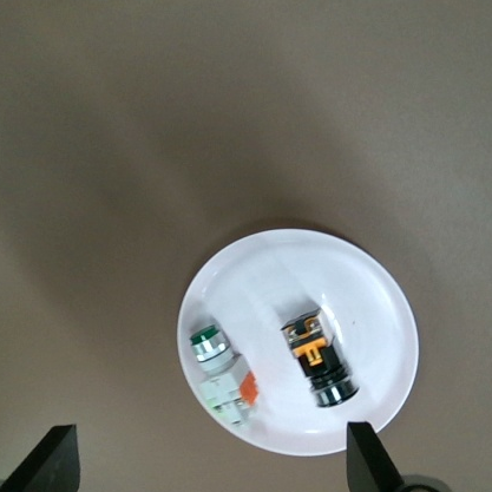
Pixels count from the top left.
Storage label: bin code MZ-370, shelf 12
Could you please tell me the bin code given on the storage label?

MZ-370

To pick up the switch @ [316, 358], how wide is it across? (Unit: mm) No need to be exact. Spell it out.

twenty-seven millimetres

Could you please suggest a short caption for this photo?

Two small components on a plate

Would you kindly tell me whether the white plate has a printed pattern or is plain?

The white plate is plain, with no printed pattern.

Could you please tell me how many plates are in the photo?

There is one plate in the photo.

